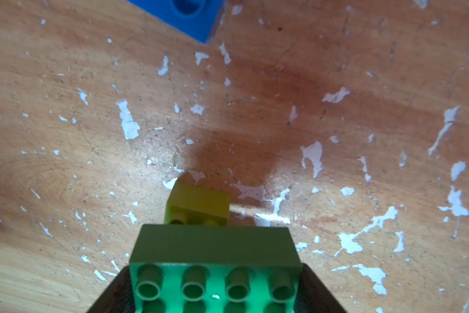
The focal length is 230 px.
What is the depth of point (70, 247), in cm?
16.1
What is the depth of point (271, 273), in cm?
8.0
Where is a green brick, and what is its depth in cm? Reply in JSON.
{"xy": [236, 261], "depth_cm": 8.0}
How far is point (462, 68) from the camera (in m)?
0.100
